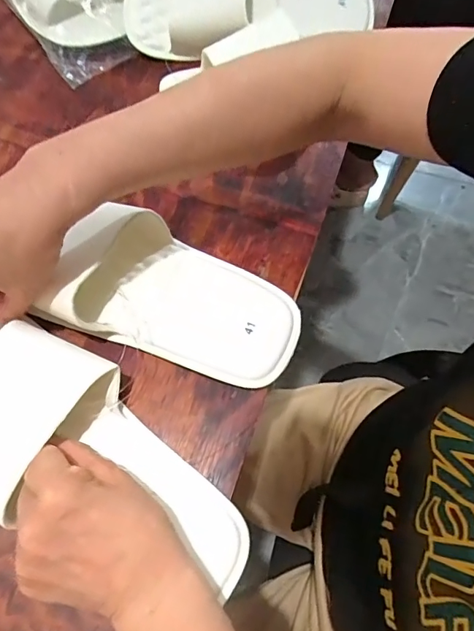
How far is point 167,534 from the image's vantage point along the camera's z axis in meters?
0.249

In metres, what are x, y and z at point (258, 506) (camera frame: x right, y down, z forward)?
(0.023, 0.204, 0.482)

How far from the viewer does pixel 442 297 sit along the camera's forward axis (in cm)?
112.3

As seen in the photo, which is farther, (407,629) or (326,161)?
(326,161)

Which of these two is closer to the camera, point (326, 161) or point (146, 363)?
point (146, 363)

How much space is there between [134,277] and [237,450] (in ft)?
0.504

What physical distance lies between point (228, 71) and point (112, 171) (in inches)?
3.64

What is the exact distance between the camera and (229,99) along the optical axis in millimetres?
269

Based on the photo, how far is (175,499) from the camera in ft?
0.973

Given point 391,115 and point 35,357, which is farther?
point 35,357

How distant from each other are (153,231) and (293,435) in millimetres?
251

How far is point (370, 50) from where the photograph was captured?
284mm

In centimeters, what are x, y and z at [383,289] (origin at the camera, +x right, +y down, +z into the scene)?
(35.4, -6.2, 110.4)

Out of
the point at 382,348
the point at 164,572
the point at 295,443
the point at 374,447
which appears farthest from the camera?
the point at 382,348

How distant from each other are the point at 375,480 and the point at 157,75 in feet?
1.390

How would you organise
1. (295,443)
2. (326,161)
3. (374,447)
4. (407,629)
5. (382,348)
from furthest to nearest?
(382,348), (295,443), (326,161), (374,447), (407,629)

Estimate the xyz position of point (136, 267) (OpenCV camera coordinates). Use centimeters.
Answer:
(-8.0, -3.8, 35.7)

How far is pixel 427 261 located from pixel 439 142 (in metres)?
0.988

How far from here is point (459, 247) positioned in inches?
46.49

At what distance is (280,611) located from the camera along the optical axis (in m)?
0.450

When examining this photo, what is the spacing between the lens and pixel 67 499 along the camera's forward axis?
23.0 cm

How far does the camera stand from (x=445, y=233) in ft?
3.924

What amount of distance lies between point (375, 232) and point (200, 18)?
2.805 feet
